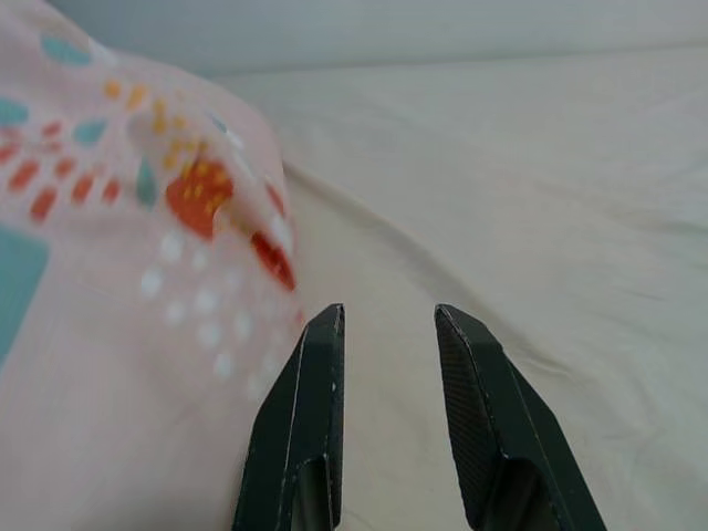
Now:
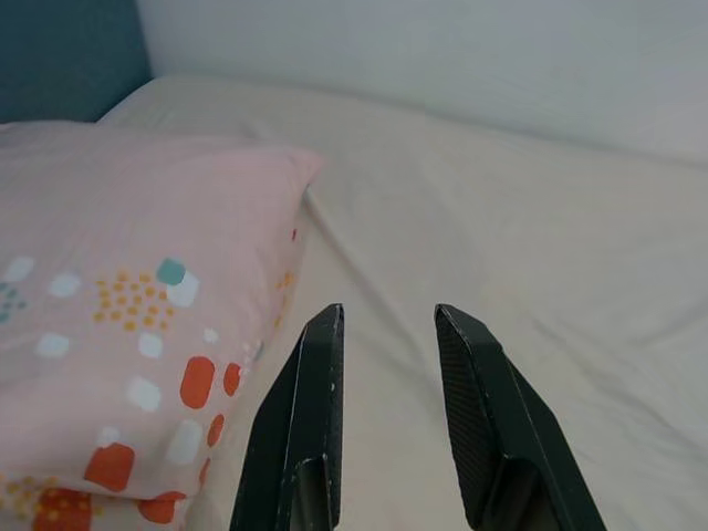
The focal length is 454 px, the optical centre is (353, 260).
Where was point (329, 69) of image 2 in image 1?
[263, 54]
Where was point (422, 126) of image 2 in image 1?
[369, 82]
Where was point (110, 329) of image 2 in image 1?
out of view
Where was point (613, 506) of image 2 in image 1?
[692, 332]
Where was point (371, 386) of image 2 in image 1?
[339, 278]
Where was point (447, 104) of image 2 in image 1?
[391, 60]
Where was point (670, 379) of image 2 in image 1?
out of view
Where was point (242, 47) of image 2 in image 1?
[173, 53]
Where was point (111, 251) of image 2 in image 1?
out of view
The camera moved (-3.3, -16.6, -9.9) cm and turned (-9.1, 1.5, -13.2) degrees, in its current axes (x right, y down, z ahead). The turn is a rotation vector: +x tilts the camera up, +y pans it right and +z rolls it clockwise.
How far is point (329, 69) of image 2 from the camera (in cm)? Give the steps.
Match in image 1: (263, 54)
Lens distortion: small
Corrected for the turn = (263, 54) rotated by (9.1, -1.5, 13.2) degrees = (305, -60)
Parallax in y = -60 - 69 = -129 px
Pixels from centre = -60 - 260 = -320 px
Depth = (focal length * move down - pixels from centre * move ahead) / parallax = (454 * (-16.6) - (-320) * (-9.9)) / (-129) = (-7536.4 - 3168) / (-129) = -10704.4 / (-129) = 83.0 cm
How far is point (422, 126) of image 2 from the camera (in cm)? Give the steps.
Match in image 1: (369, 82)
Lens distortion: small
Corrected for the turn = (369, 82) rotated by (9.1, -1.5, 13.2) degrees = (410, 1)
Parallax in y = 1 - 126 = -125 px
Pixels from centre = 1 - 260 = -259 px
Depth = (focal length * move down - pixels from centre * move ahead) / parallax = (454 * (-16.6) - (-259) * (-9.9)) / (-125) = (-7536.4 - 2564.1) / (-125) = -10100.5 / (-125) = 80.8 cm
